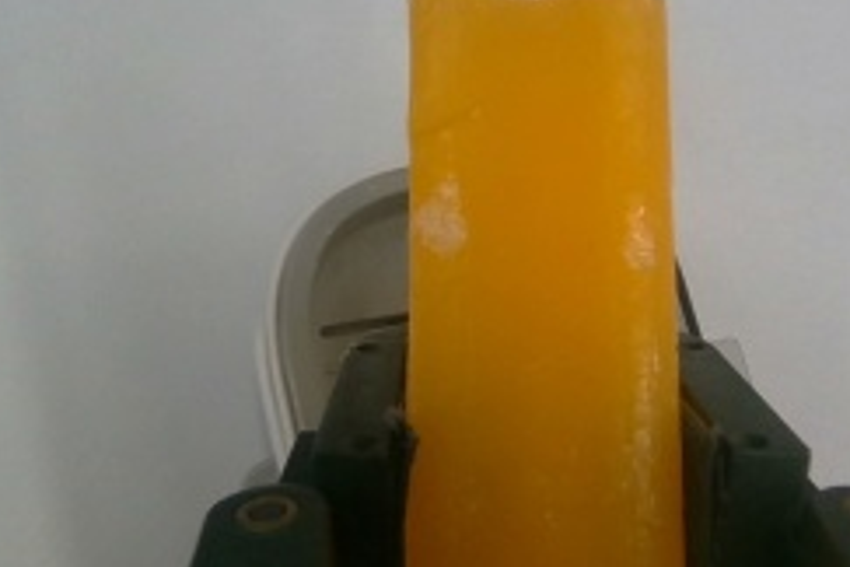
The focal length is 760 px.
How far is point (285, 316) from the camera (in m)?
0.149
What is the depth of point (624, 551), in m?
0.079
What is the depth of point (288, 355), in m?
0.147
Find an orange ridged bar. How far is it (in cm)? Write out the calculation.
Location: (540, 390)
Edges: (412, 372), (678, 366)
Span in pixels = √((678 − 412)² + (372 − 366)²) = 266 px
Actual span ≈ 2.9 cm
Distance = focal length × actual span / span in pixels = 760 × 2.9 / 266 = 8.3 cm
